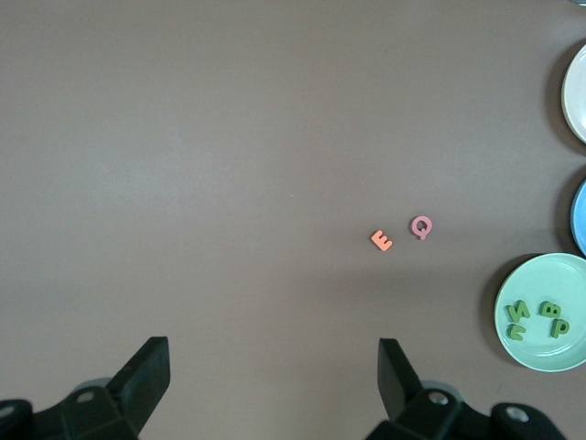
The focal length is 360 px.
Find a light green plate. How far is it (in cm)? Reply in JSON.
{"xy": [552, 279], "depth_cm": 59.5}
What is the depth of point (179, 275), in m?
0.58
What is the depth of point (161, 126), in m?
0.56
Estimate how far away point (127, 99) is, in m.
0.56
